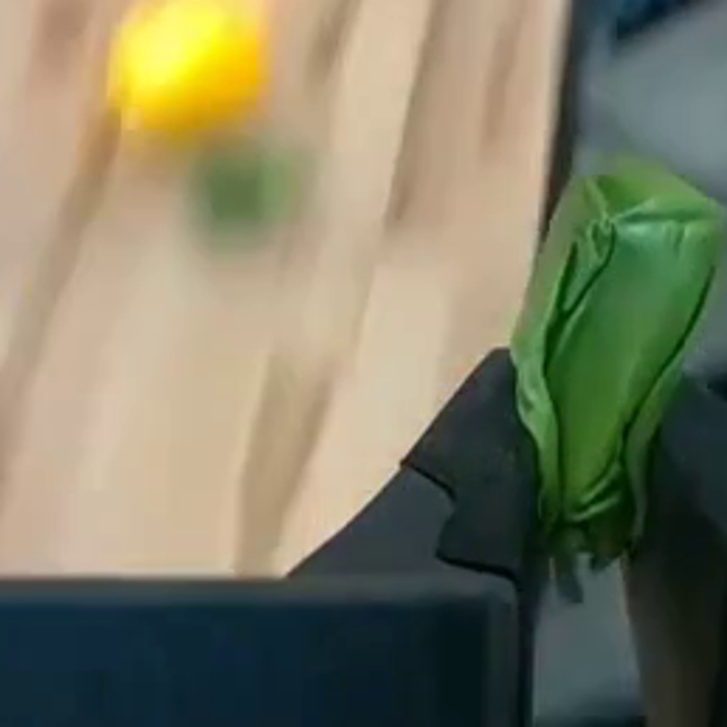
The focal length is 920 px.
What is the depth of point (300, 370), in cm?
37.3
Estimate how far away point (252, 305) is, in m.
0.368
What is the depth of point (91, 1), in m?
0.360
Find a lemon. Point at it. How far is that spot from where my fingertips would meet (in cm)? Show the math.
Where the fingertips would meet: pixel (572, 398), depth ≈ 11.0 cm
Lemon: pixel (190, 46), depth ≈ 33.4 cm
Forward = object depth − fingertip depth = 33.4 − 11.0 = 22.4 cm
Right of the fingertips ≈ -11.9 cm
Down from the fingertips ≈ -9.0 cm
Straight-line distance = √(forward² + right² + down²) = √(22.4² + (-11.9)² + (-9.0)²) = 26.9 cm
